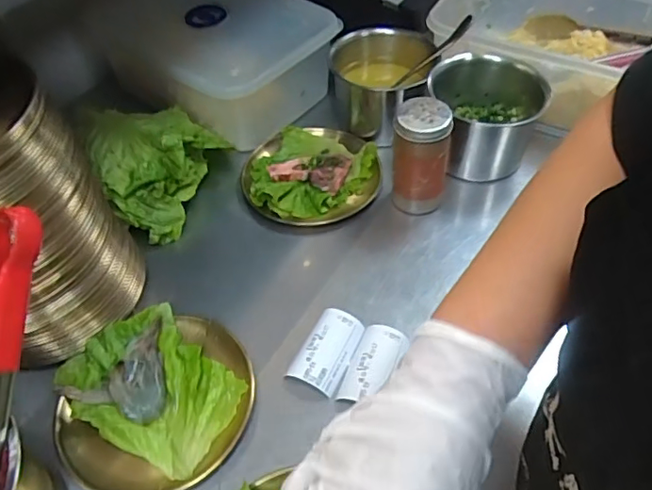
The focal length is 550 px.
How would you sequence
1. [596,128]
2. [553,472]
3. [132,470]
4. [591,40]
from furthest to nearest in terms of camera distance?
1. [591,40]
2. [132,470]
3. [596,128]
4. [553,472]

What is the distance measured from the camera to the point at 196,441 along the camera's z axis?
0.463 metres

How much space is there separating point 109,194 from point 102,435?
0.266 metres

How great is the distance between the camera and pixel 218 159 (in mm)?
713

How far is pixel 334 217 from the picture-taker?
637 mm

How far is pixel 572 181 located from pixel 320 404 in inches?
11.23

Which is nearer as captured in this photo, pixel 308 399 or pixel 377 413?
pixel 377 413

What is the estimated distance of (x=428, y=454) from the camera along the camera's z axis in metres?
0.263

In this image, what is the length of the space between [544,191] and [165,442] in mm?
358

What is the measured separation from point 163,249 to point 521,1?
0.597m

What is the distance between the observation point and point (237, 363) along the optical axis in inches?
20.36

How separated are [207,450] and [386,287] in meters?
0.232

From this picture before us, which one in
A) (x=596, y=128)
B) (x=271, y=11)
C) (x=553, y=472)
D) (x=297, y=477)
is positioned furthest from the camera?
(x=271, y=11)

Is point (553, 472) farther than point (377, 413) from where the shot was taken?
No

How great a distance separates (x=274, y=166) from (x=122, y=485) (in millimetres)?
380

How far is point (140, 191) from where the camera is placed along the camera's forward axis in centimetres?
62.2

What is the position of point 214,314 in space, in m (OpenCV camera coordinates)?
(-0.115, 0.071, 0.572)

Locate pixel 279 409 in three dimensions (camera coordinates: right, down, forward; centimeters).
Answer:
(-4.1, 14.4, 48.8)

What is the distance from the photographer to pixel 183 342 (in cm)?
53.3

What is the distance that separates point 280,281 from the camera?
586 millimetres

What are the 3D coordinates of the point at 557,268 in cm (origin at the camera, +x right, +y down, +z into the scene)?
(12.7, 1.3, 29.8)

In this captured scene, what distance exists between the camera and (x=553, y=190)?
32.9 cm

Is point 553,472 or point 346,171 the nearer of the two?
point 553,472
